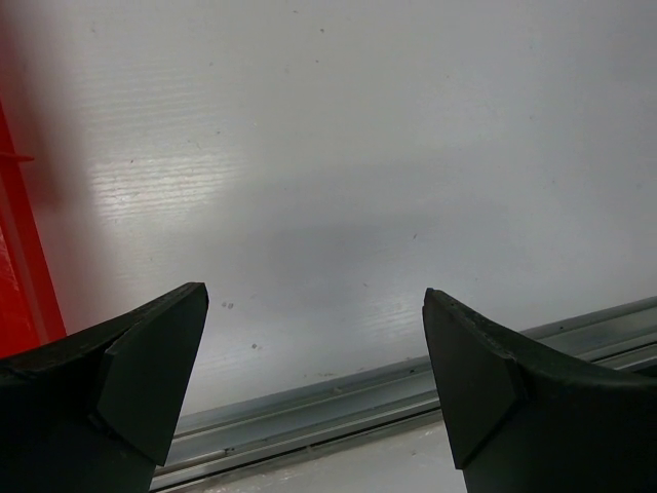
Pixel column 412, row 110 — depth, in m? Looks like 0.328 metres.
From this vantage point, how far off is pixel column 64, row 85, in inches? Close to 10.6 inches.
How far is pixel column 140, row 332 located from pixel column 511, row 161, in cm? I'd say 34.5 centimetres.
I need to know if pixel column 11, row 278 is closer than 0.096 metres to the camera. no
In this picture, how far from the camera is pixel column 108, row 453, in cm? The depth is 8.7 centimetres.
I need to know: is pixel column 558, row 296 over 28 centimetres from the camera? yes
